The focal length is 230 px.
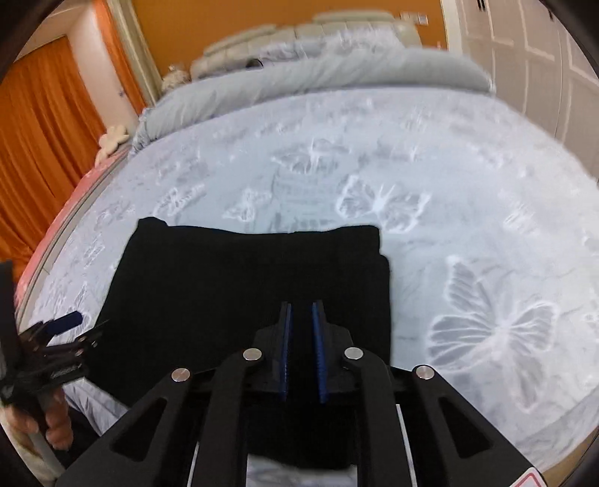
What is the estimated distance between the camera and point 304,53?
0.934 m

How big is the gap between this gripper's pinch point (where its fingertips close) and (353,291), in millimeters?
53

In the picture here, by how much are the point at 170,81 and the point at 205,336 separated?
7.832ft

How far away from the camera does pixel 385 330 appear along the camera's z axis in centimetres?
15.0

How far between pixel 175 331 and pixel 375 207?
246 mm

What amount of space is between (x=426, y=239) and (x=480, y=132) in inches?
14.58

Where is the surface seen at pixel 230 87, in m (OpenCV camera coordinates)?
(-0.308, -0.723, 0.800)

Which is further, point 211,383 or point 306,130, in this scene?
point 306,130

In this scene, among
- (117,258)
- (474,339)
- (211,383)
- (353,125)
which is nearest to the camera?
(211,383)

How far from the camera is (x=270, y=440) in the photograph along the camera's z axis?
116mm

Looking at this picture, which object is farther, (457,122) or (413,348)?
(457,122)

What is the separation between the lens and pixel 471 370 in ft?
0.414

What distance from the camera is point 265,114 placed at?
636mm

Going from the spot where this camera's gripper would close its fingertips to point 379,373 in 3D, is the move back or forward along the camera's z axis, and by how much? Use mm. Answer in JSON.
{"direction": "back", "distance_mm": 64}

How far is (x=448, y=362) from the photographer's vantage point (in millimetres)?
138

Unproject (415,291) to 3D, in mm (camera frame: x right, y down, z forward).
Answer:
(101, 35, 185)

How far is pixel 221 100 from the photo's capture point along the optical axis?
823 millimetres

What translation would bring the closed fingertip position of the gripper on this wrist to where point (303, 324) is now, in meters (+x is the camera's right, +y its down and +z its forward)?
(0.001, 0.014, 0.028)

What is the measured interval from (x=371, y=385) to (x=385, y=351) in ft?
0.308

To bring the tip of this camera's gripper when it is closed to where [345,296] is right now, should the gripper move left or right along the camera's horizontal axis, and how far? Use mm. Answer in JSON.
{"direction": "right", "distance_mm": 31}

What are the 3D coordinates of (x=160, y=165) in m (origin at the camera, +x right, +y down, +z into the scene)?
(-0.444, -0.273, 0.602)

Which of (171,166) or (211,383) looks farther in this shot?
(171,166)

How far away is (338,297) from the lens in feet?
0.542

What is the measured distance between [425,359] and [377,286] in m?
0.071

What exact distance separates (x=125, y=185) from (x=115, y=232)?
1.074ft

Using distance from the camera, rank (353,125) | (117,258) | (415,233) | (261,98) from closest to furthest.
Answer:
(415,233), (117,258), (353,125), (261,98)

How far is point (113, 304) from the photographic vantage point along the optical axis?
0.195 metres
